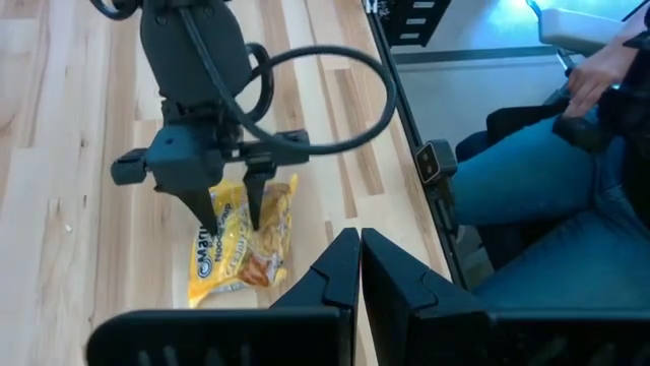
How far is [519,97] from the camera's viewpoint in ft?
5.46

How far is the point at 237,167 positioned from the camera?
0.42 m

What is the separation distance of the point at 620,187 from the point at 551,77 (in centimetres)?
146.6

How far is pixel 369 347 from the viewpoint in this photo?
0.36 metres

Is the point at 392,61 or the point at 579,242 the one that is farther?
the point at 579,242

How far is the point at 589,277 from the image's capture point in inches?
22.04

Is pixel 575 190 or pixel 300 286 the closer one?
pixel 300 286

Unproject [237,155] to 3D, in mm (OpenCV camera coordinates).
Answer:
(-90, -31, 327)

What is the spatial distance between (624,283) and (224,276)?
0.65 metres

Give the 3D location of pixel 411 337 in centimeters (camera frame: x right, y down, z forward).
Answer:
(1.5, 2.7, 5.9)

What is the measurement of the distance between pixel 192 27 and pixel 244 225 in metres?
0.23

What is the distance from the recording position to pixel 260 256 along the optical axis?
37.6 cm

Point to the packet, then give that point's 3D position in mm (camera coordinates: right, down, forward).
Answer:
[233,211], at (-111, 30, 384)

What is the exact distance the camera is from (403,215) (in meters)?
0.43

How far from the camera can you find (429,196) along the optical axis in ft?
1.44

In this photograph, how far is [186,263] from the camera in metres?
0.36

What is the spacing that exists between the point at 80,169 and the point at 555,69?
217.2cm

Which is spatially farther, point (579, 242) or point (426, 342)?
point (579, 242)
